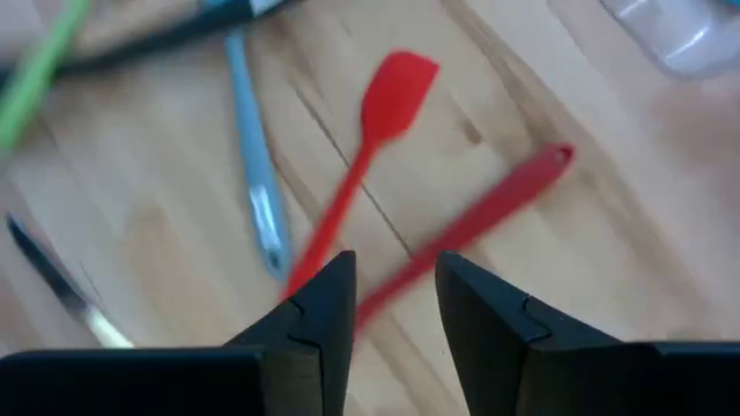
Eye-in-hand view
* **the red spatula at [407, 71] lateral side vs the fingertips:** right
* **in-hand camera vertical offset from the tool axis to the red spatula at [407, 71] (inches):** up by 2.0
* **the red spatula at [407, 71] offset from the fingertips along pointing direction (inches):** 7.1
